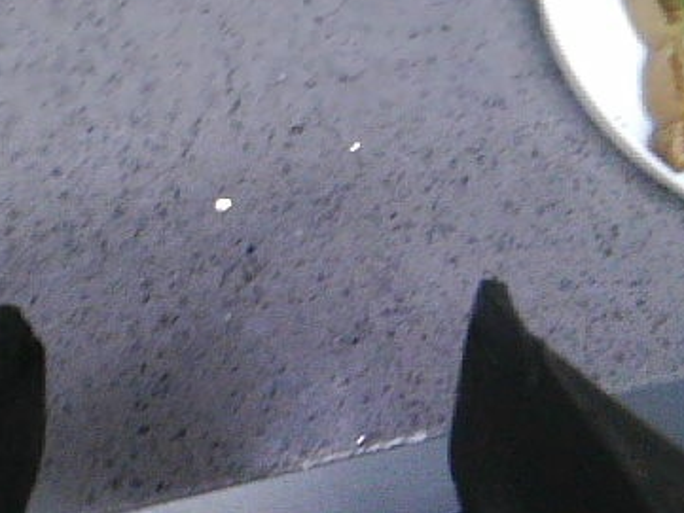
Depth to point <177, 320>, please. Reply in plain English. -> The image puts point <177, 320> at a depth of 262 millimeters.
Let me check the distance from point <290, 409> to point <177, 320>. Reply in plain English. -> Between point <290, 409> and point <177, 320>, the distance is 40 millimeters.
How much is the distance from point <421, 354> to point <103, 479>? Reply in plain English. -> Point <421, 354> and point <103, 479> sit about 95 millimeters from each other.
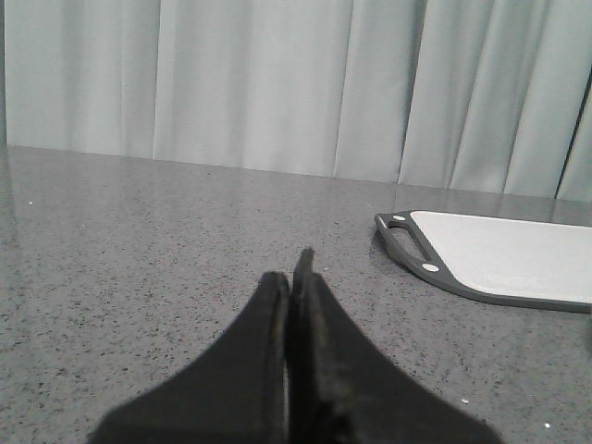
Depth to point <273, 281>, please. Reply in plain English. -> The image puts point <273, 281> at a depth of 116 millimeters.
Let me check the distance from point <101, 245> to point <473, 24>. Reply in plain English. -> Between point <101, 245> and point <473, 24>, the distance is 640 millimeters.
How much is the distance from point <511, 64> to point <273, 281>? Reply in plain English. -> Point <511, 64> and point <273, 281> sit about 765 millimeters from each other.
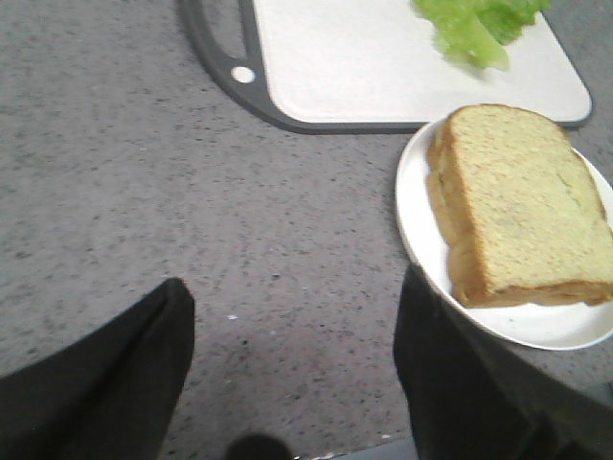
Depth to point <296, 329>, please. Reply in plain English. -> The image puts point <296, 329> at a depth of 266 millimeters.
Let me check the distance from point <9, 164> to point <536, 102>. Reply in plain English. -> Between point <9, 164> and point <536, 102>, the distance is 402 millimeters.
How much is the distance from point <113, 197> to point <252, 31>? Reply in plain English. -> Point <113, 197> and point <252, 31> sit about 176 millimeters from each other.
